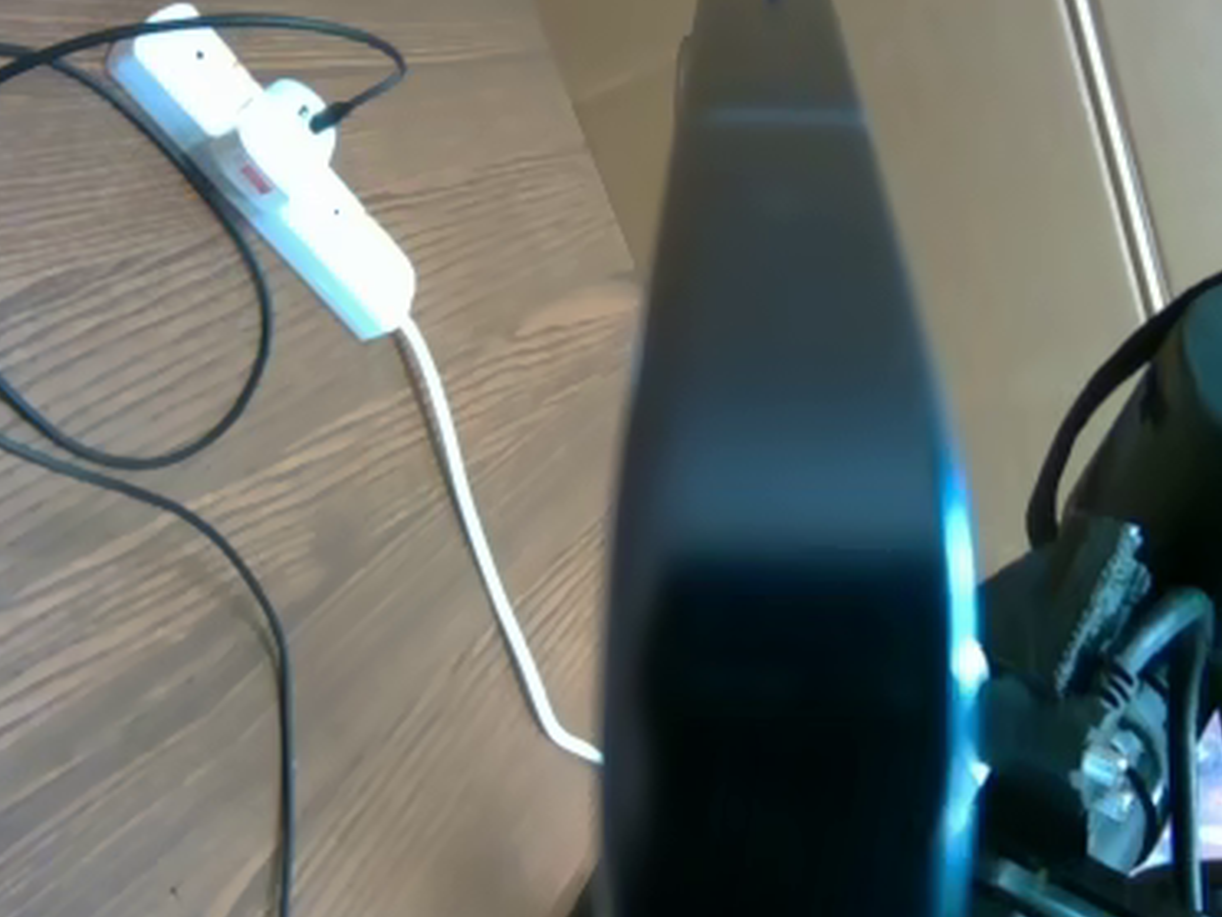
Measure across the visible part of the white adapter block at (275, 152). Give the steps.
Physical span: about 19.3 cm
Endpoints: (162, 35), (413, 295)
Span in the image = sqrt((413 - 162)^2 + (295 - 35)^2) = 361 px
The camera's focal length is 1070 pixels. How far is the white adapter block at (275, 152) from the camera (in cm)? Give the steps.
Depth = focal length * physical span / span in the image = 1070 * 19.3 / 361 = 57.2 cm
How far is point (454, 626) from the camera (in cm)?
67.9
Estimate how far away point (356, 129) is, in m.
0.705
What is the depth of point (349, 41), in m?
0.721
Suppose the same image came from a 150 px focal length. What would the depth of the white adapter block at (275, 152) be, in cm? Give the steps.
Depth = focal length * physical span / span in the image = 150 * 19.3 / 361 = 8.0 cm
